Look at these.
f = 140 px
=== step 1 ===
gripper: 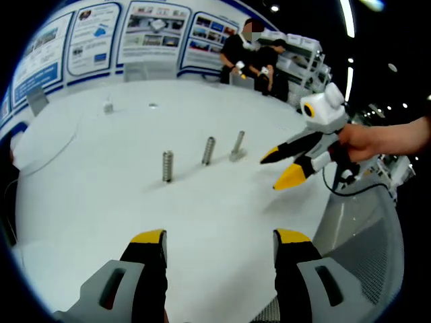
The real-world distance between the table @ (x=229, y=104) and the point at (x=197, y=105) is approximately 189 mm.
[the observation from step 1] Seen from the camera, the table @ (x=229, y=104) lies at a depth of 656 mm.
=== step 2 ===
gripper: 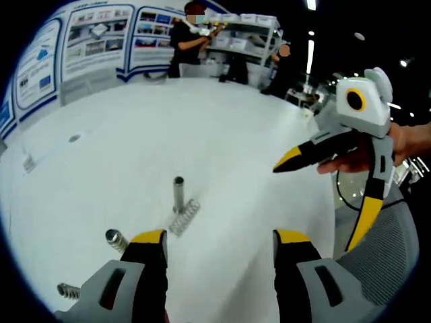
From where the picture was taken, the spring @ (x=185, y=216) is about 169 mm away.
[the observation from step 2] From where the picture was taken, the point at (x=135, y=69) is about 1477 mm away.
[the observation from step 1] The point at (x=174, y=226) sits 169 mm from the camera.
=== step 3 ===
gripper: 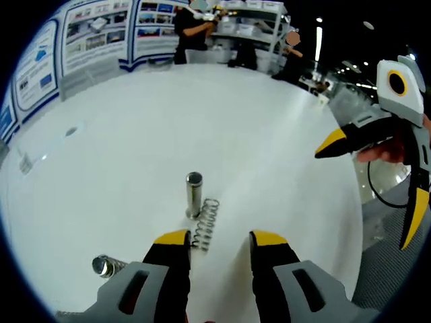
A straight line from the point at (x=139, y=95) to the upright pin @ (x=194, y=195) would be 400 mm long.
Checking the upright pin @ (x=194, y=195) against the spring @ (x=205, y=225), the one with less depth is the upright pin.
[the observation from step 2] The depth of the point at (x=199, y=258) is 132 mm.
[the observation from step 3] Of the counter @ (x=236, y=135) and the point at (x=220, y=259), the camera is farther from the counter @ (x=236, y=135).
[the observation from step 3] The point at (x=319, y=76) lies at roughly 3363 mm from the camera.
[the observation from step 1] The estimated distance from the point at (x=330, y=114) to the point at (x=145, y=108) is 505 mm.
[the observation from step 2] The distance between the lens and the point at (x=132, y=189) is 181 mm.
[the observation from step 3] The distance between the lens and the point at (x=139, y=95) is 346 mm.
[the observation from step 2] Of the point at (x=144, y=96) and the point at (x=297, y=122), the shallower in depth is the point at (x=144, y=96).
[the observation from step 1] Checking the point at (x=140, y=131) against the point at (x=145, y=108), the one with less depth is the point at (x=140, y=131).
